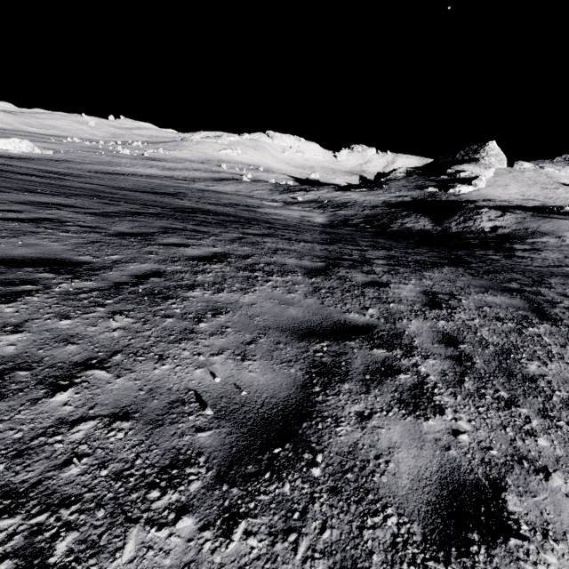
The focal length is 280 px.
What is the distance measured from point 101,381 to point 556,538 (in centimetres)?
287

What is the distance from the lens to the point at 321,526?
4.57 feet

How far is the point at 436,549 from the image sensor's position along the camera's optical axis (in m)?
1.38

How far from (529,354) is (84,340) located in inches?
193

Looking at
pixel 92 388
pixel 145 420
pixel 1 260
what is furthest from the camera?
pixel 1 260

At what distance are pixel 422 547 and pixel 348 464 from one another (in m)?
0.49

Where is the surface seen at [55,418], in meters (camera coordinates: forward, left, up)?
(1.71, 1.37, -0.80)

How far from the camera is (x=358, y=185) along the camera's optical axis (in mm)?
60781

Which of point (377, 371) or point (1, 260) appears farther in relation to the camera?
point (1, 260)

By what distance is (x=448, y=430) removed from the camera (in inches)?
83.5

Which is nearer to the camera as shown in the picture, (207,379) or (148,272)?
(207,379)

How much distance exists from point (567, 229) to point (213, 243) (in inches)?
1147

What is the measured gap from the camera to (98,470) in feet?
4.83

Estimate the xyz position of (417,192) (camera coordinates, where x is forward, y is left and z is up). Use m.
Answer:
(48.19, -22.51, 15.59)

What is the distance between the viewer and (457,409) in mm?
2361

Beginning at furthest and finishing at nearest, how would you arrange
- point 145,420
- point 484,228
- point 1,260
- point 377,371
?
1. point 484,228
2. point 1,260
3. point 377,371
4. point 145,420

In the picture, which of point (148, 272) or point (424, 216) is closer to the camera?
point (148, 272)

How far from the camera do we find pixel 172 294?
3.60 metres

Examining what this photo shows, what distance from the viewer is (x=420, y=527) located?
1458 mm

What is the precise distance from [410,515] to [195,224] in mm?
8812

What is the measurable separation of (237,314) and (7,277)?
270 centimetres

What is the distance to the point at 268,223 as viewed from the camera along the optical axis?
13203 mm

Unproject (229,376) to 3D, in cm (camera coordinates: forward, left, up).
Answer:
(232, 45, -75)
